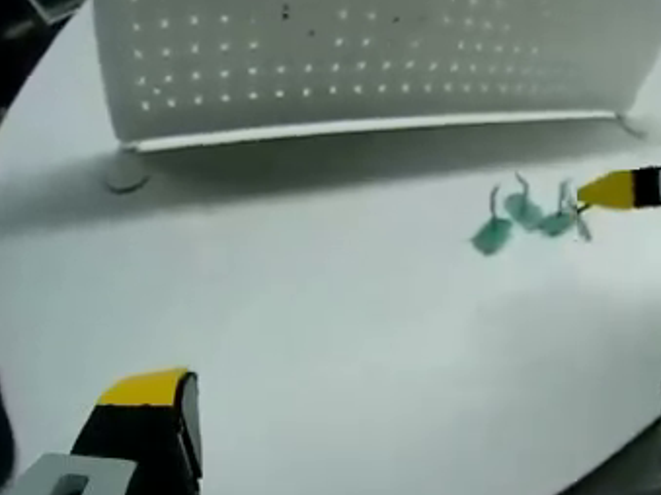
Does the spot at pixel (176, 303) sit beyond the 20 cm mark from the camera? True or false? True
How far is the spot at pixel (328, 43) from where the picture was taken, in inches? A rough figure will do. 13 in
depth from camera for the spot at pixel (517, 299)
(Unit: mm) 304 mm
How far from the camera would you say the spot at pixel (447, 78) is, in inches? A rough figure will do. 16 in
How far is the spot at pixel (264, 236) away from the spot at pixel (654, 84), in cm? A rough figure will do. 88 cm
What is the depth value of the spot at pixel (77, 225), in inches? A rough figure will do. 12 in
